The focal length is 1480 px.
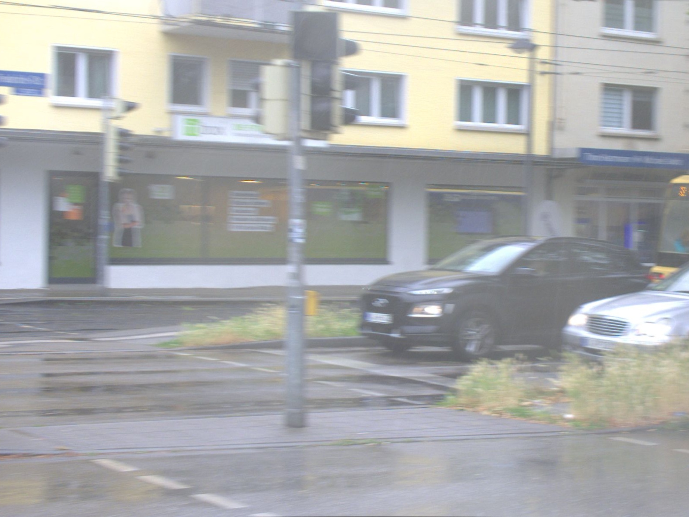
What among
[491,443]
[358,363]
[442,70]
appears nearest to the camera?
[491,443]

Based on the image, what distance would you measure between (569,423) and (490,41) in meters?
27.5

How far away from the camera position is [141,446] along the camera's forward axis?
10.5m

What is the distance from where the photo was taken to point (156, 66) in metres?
33.7

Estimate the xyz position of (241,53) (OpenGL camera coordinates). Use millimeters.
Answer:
(-2429, 4802, -34878)

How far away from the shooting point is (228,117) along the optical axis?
1313 inches

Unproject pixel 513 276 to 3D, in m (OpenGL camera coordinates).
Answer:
(2.08, -0.22, -18.12)

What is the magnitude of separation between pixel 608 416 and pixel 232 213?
2886 centimetres

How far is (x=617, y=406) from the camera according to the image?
1222 cm

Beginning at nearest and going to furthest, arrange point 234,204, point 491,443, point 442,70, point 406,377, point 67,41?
point 491,443, point 406,377, point 67,41, point 442,70, point 234,204

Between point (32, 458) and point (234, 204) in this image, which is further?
point (234, 204)

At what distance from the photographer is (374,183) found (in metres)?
42.8

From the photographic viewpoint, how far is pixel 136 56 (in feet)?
110

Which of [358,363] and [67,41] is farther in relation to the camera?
[67,41]

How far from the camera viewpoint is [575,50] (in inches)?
1580

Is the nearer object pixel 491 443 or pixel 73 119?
pixel 491 443

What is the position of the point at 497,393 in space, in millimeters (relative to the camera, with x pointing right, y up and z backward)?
(1365, -1201, -13177)

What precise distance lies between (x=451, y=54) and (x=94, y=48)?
9796mm

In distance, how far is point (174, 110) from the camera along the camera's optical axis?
34.0 m

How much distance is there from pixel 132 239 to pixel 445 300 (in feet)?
56.6

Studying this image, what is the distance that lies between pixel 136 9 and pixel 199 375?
19230 millimetres

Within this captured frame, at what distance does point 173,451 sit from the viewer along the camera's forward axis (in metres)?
10.4

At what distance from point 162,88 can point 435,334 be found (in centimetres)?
1770
